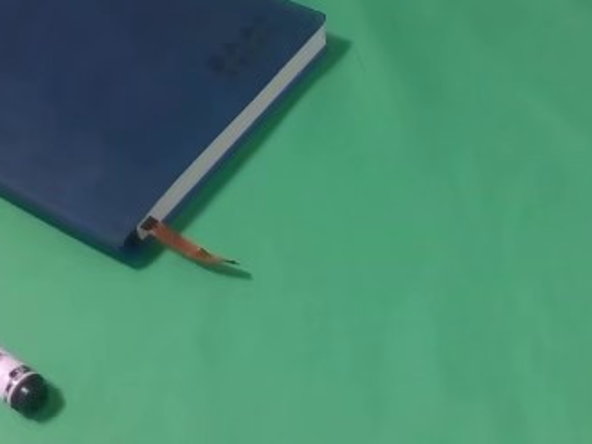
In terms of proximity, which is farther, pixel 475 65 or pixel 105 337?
pixel 475 65

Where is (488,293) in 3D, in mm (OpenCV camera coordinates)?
(75, 28, 431)

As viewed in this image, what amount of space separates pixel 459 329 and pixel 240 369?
0.09 metres

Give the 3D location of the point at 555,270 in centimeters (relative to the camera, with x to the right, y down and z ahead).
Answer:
(10.2, 1.9, 43.4)

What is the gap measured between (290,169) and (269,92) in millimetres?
40

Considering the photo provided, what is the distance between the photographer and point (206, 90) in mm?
495

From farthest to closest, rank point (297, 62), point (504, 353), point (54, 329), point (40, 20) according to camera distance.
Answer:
point (40, 20) > point (297, 62) > point (54, 329) > point (504, 353)

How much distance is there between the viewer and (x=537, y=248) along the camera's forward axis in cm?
44.2

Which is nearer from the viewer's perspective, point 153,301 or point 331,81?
point 153,301

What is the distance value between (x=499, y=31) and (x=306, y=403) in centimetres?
21.8

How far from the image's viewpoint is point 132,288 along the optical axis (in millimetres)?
451

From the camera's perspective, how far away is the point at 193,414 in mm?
412

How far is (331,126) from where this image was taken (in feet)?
1.63

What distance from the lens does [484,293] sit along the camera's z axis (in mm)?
431

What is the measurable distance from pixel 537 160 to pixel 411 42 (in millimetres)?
96

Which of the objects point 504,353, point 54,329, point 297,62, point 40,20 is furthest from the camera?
point 40,20

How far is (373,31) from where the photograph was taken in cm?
53.5

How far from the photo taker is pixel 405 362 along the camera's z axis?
415 mm

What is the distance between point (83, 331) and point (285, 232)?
9.1 cm

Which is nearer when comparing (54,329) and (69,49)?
(54,329)

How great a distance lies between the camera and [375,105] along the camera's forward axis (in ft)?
1.65

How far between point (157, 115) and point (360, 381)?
0.518 ft

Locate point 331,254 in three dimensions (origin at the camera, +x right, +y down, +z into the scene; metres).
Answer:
(0.015, 0.013, 0.451)
